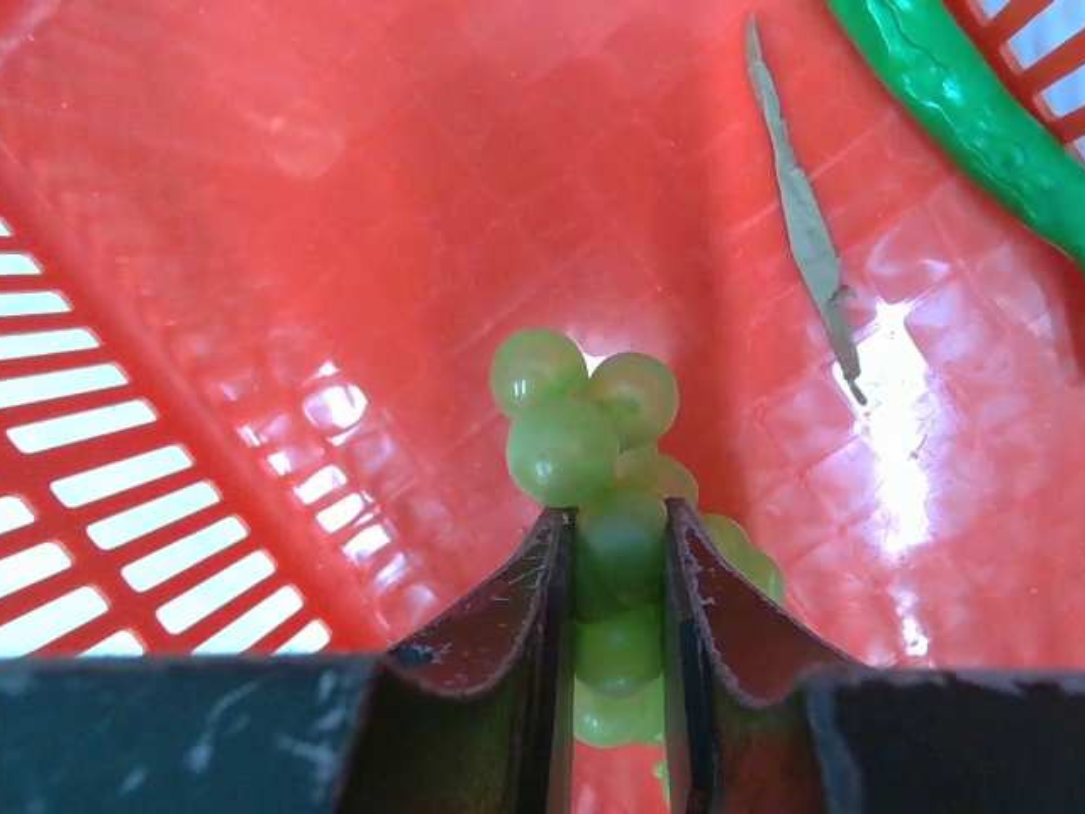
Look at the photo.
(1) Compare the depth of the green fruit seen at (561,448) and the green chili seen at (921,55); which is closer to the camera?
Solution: the green fruit
